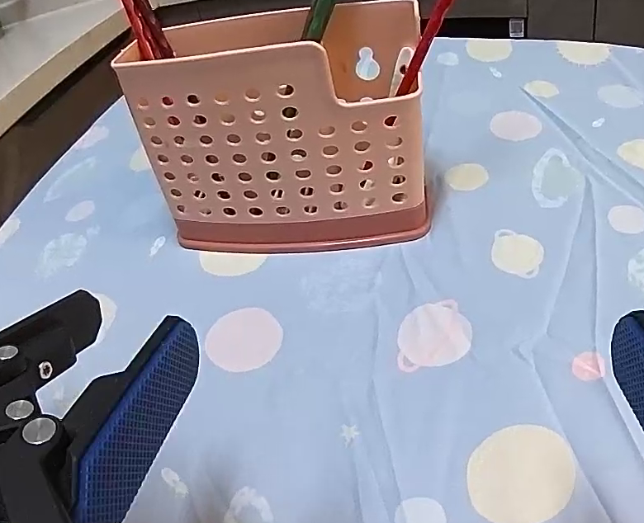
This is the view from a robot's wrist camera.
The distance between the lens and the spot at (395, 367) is 27 centimetres.
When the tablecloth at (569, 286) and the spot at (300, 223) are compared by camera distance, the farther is the spot at (300, 223).
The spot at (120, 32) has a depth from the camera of 76 centimetres.
